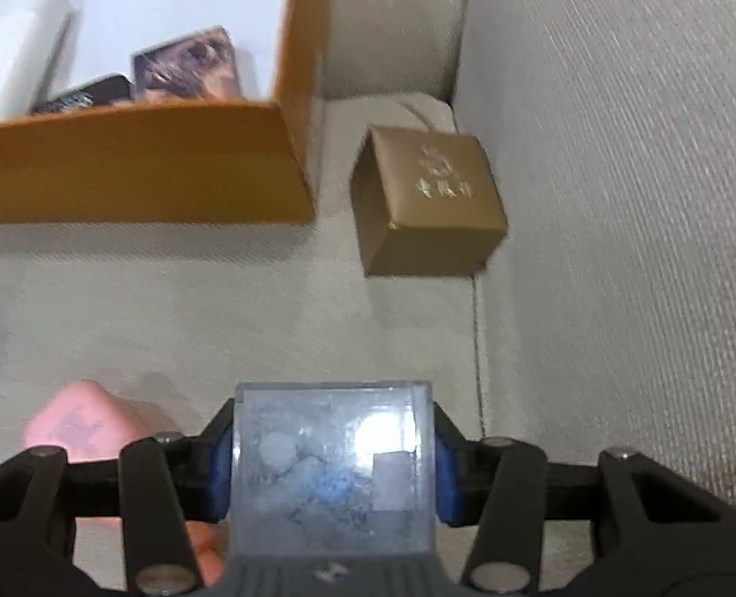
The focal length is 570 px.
Question: What's the camera's distance to pixel column 292, row 48? A rough figure will do. Don't use digits.
Answer: one hundred ninety millimetres

Question: Going by depth from the camera, is pixel column 651, row 146 the nearer one relative to pixel column 384, row 463?
Answer: no

Question: i need the depth for pixel column 115, row 380
A rough figure will do. Don't use digits.
Answer: two hundred forty millimetres

Question: Tell which is farther away: pixel column 328, row 502 or pixel column 139, row 148.
Answer: pixel column 139, row 148

Question: In this picture, how far from the camera is pixel column 728, row 143? A rough figure will do. Don't use digits.
Answer: one hundred thirty-one millimetres

Question: Measure how far pixel column 728, row 143 and pixel column 115, row 380 are from each other. A rough figure will do. Don't use digits.
Answer: two hundred fifty-five millimetres

